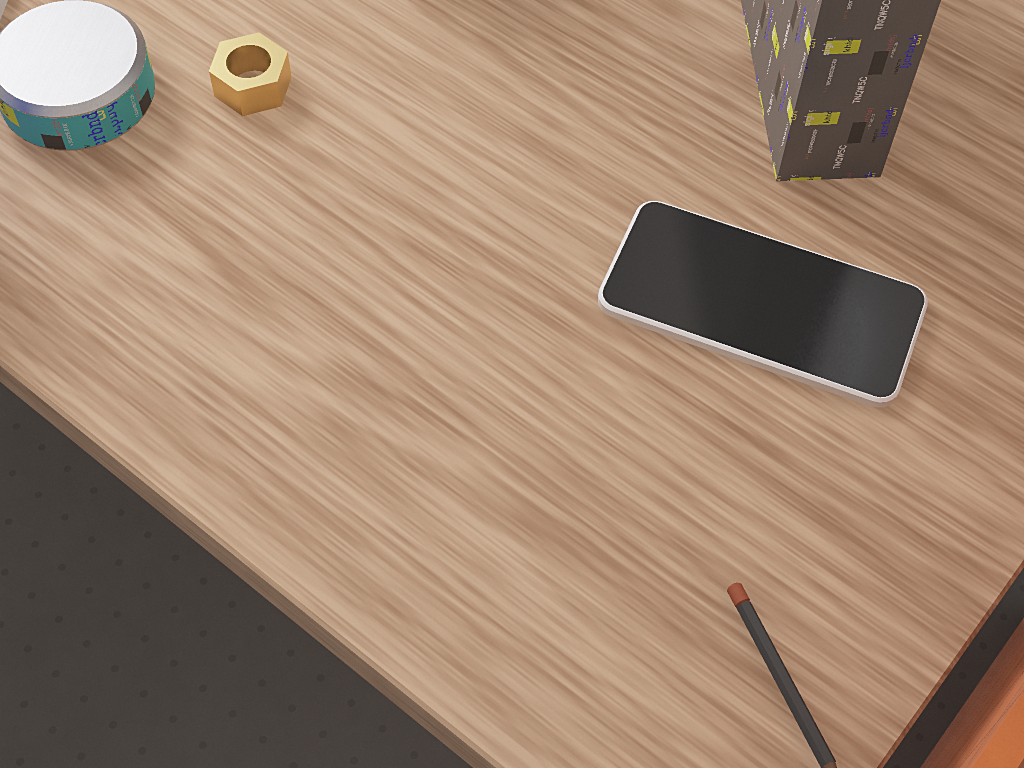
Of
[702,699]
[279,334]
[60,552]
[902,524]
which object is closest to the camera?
[702,699]

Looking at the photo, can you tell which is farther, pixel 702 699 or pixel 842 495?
pixel 842 495

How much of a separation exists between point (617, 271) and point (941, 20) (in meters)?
0.27

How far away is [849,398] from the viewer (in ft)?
2.48

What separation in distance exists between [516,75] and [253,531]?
311mm

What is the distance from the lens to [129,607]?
138.8cm

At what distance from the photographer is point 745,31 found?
88.8cm

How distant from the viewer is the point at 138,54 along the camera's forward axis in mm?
825

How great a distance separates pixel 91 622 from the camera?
54.32 inches

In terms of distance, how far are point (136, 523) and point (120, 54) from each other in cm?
69.6

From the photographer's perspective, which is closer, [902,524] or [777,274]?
[902,524]

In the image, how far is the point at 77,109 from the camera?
80.6 cm

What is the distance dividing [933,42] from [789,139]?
0.15 m

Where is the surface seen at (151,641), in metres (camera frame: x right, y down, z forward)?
(-0.322, 0.230, 1.371)

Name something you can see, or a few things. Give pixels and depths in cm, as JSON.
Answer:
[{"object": "phone", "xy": [765, 303], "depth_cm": 77.7}]

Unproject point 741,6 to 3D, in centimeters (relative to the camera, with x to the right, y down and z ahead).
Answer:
(13.4, -22.1, 89.8)

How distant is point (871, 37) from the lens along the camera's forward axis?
29.09 inches

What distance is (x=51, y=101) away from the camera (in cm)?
80.5
